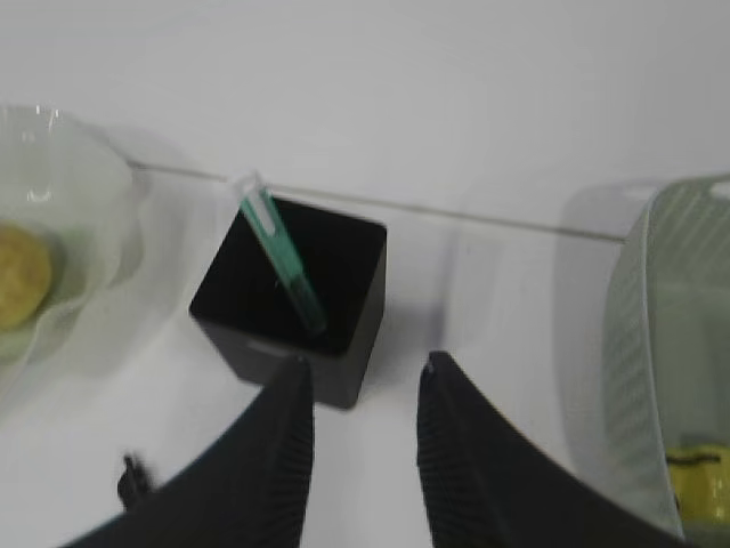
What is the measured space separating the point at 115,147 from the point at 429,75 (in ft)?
0.838

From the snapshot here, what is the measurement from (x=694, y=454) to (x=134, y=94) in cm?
46.4

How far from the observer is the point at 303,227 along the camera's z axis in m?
0.272

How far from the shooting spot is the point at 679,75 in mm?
455

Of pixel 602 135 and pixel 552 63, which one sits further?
pixel 552 63

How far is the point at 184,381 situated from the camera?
337 mm

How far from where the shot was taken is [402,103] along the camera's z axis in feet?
1.476

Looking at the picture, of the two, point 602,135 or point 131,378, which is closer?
point 131,378

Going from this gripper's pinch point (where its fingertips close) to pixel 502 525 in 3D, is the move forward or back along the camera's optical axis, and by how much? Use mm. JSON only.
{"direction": "back", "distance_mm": 59}

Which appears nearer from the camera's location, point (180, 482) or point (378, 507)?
point (180, 482)

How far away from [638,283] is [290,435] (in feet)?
0.755

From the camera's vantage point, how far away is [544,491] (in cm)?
7.0

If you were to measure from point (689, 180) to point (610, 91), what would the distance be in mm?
179

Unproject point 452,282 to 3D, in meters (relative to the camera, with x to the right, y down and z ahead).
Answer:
(0.056, 0.020, 0.367)

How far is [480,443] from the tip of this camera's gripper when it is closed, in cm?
4.3

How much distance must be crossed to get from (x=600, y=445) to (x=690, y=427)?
0.053m

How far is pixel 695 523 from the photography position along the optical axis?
0.945ft

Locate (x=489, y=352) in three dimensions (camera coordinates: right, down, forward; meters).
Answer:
(0.075, 0.061, 0.343)

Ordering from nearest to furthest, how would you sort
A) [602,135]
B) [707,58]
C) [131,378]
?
[131,378] → [602,135] → [707,58]

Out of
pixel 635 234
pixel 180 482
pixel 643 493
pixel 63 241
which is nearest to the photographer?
pixel 180 482

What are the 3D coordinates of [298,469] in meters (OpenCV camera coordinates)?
(-0.012, 0.037, 0.097)

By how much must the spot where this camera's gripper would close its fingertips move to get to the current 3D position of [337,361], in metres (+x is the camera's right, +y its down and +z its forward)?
(-0.012, 0.021, 0.119)

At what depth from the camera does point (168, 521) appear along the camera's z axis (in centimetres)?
6.4

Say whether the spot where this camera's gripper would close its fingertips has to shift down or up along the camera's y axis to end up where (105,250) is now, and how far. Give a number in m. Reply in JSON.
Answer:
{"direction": "up", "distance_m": 0.026}

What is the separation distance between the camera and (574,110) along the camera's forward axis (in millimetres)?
440

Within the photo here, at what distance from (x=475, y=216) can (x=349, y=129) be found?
0.401 ft

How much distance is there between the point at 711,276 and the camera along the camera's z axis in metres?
0.353
